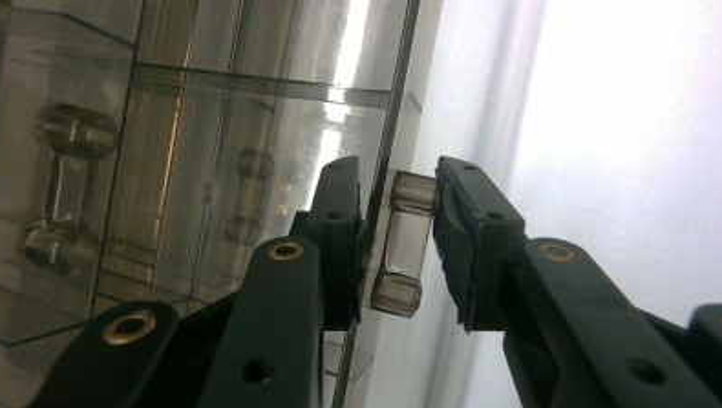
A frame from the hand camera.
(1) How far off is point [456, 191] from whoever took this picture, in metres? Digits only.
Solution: 0.093
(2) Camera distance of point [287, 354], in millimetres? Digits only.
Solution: 54
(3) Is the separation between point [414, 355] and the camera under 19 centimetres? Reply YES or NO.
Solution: YES.
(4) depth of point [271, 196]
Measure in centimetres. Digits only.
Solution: 16.6
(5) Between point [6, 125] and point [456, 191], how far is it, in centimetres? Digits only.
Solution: 9.3
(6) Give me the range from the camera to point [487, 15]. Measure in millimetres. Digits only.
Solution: 144
